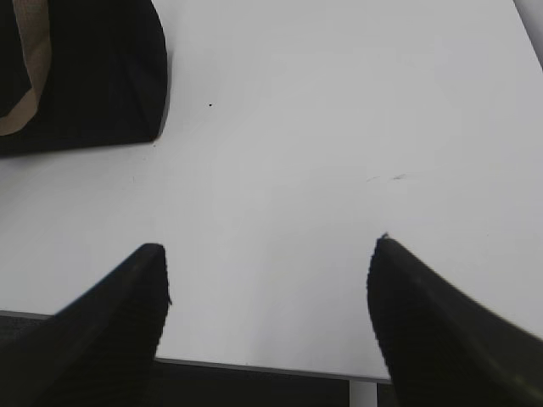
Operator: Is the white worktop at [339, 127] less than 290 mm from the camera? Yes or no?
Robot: No
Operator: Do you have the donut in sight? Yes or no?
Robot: No
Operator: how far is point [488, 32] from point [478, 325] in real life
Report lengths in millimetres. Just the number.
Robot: 555
